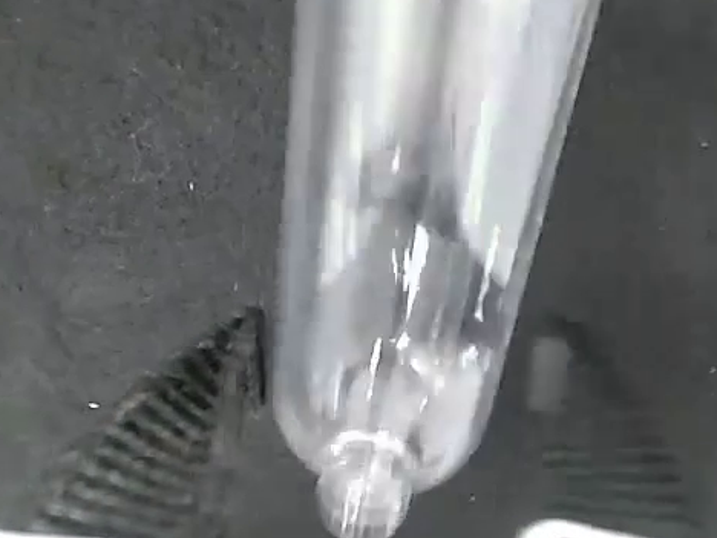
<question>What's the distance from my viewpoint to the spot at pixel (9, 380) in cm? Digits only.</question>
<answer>16.8</answer>
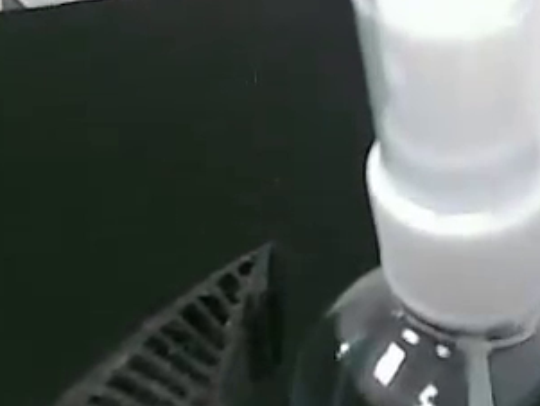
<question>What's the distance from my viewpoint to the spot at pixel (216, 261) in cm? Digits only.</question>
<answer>25.8</answer>
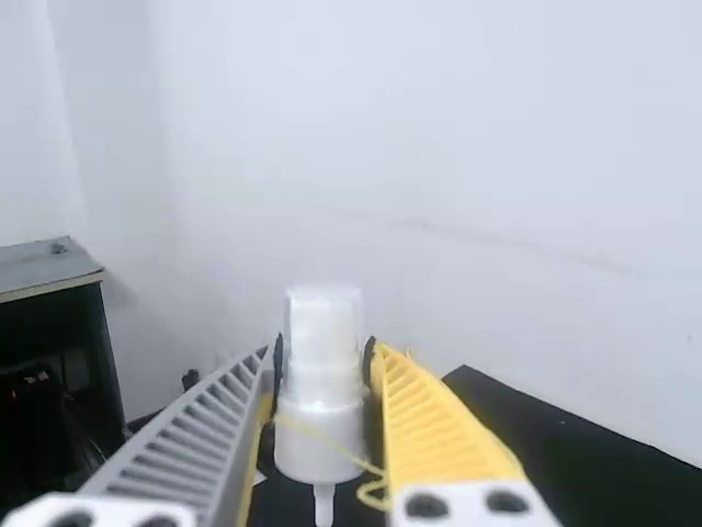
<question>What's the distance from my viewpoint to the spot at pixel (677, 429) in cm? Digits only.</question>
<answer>42.9</answer>
